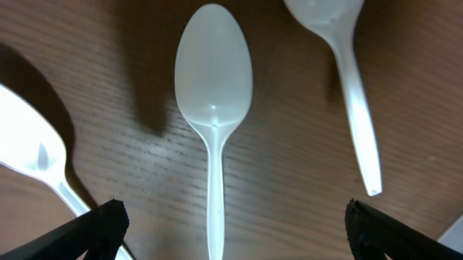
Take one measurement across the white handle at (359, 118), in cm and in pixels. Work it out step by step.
Actual span: about 1.1 cm
Edge pixels: (349, 121), (370, 117)
Apparent span = sqrt((370 - 349)^2 + (121 - 117)^2) = 21 px
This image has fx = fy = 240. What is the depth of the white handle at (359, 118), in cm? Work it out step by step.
Distance from the camera = focal length * actual span / apparent span = 240 * 1.1 / 21 = 12.6 cm
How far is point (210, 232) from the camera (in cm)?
16.1
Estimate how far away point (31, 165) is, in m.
0.121
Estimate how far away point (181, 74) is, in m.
0.112
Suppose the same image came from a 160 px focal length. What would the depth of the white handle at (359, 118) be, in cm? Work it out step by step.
Distance from the camera = focal length * actual span / apparent span = 160 * 1.1 / 21 = 8.4 cm
